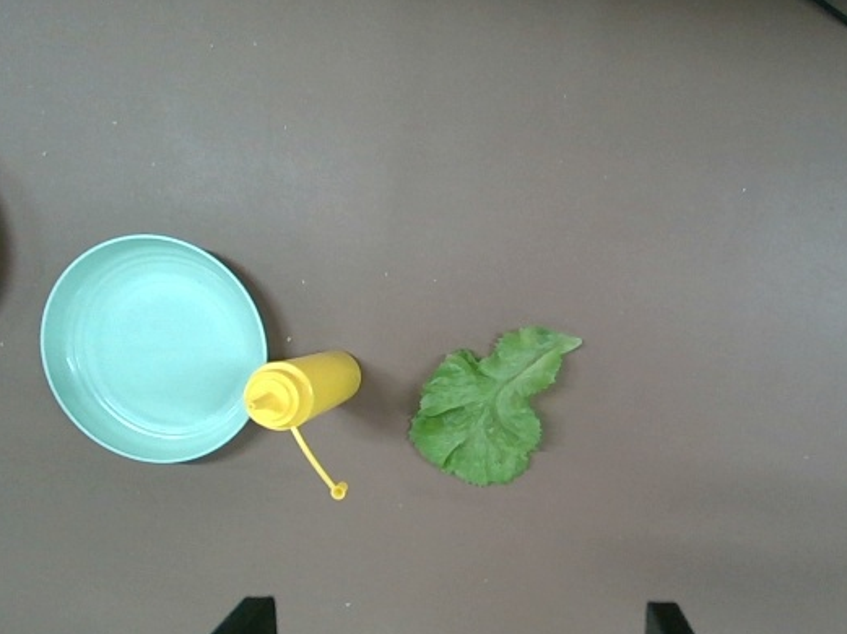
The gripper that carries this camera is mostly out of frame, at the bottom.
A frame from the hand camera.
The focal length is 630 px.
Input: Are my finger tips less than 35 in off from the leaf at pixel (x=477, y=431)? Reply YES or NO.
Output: YES
